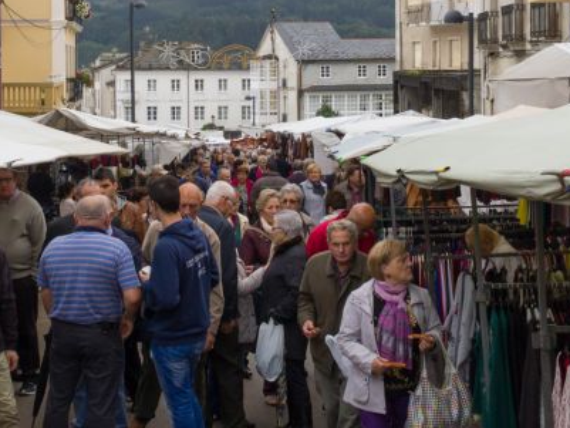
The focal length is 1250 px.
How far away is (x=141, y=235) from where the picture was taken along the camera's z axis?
10987 millimetres

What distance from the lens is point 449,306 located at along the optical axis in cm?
889

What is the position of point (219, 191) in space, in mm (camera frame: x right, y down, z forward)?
(-513, -179, 9820)

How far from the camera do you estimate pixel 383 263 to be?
23.3 ft

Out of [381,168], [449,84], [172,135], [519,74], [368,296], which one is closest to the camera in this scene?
[368,296]

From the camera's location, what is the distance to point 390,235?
40.0 feet

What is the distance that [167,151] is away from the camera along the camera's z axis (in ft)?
107

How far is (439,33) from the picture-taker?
158ft

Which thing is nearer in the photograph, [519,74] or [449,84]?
[519,74]

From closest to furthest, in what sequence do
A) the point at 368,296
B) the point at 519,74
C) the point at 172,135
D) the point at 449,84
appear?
the point at 368,296
the point at 519,74
the point at 172,135
the point at 449,84

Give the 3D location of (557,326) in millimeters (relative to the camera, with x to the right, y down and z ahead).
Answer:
(1306, 537, 5998)

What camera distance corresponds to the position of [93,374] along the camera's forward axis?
7.60 meters

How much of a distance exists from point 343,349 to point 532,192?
219cm

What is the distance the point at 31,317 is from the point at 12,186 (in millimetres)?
1175

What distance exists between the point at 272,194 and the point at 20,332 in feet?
8.19

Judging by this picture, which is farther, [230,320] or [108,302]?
[230,320]

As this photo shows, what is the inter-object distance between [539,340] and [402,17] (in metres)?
47.9

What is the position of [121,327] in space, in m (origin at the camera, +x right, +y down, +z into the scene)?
(-1.00, 0.70, 7.71)

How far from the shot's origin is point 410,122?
64.6 feet

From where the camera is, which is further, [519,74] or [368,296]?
[519,74]

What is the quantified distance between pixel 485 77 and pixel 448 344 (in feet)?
105

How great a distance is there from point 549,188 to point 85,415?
178 inches

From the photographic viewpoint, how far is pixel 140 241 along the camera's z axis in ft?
36.2
